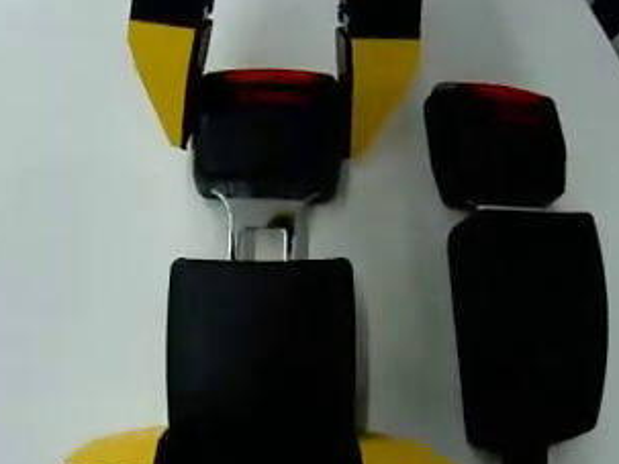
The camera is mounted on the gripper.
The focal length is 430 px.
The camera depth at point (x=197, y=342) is 10.1 cm.
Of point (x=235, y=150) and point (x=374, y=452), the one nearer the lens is point (x=374, y=452).
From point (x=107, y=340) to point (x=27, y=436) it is 4.9 cm.
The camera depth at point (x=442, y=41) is 19.2 cm.
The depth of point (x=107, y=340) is 13.1 cm.
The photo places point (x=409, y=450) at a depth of 9.3 cm.
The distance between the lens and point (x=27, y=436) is 11.5 cm.
